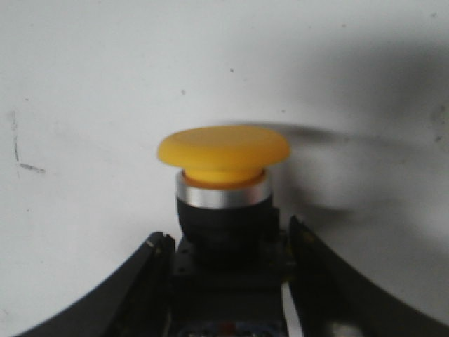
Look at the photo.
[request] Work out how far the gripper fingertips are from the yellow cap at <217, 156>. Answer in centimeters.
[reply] 4.0 centimeters
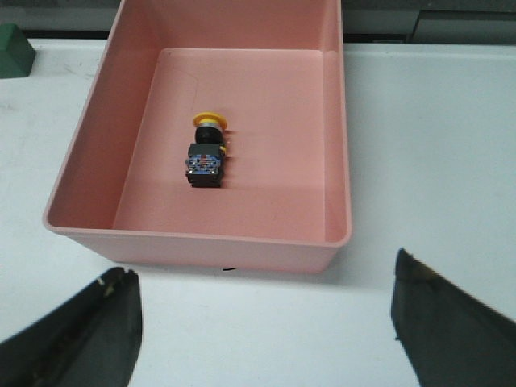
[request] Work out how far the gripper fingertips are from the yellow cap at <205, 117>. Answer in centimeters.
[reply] 34.0 centimeters
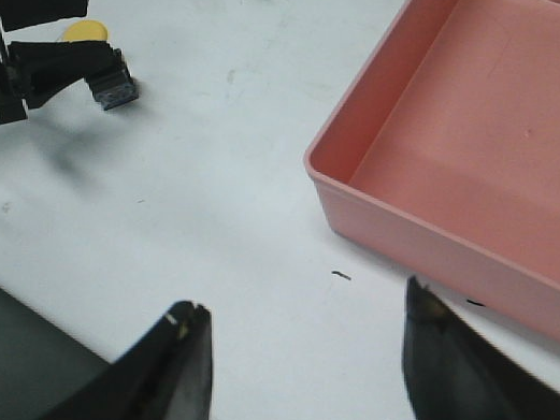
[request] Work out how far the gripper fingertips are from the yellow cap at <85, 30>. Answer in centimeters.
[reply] 39.0 centimeters
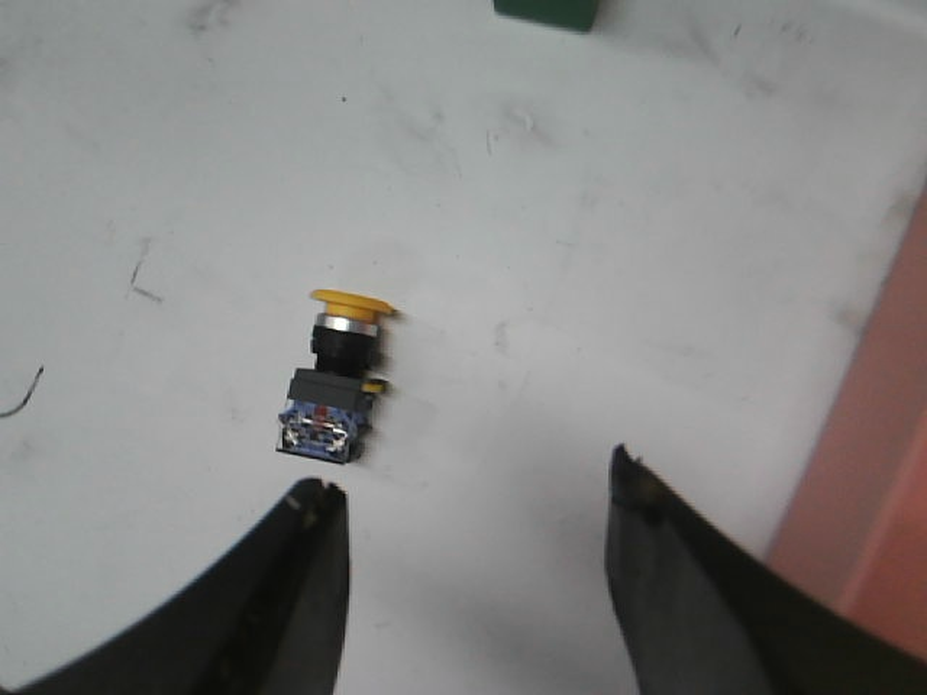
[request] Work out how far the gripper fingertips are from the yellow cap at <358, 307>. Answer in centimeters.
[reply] 21.2 centimeters
